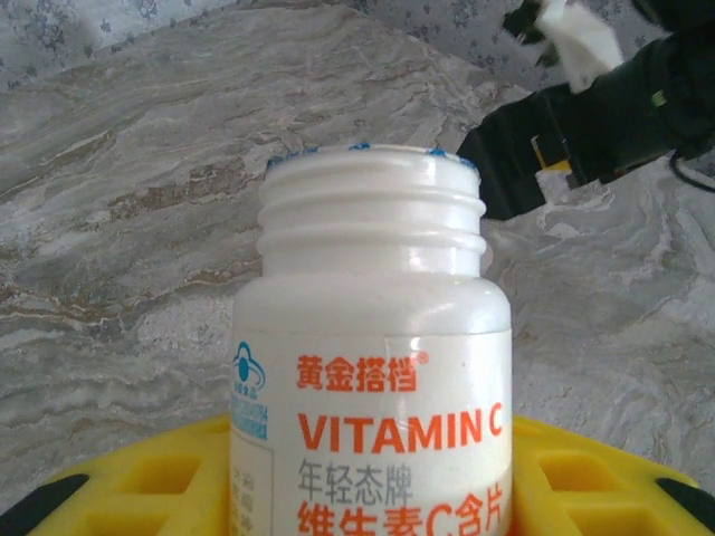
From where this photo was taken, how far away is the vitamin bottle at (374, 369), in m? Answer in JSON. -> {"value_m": 0.057}
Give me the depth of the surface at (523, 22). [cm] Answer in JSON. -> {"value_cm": 26.9}
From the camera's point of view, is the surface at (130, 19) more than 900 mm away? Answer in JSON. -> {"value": false}
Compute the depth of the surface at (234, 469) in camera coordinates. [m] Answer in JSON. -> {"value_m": 0.064}
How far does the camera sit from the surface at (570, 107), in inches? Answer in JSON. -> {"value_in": 9.8}
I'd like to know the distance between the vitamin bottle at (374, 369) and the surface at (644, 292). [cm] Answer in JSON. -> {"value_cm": 41.2}
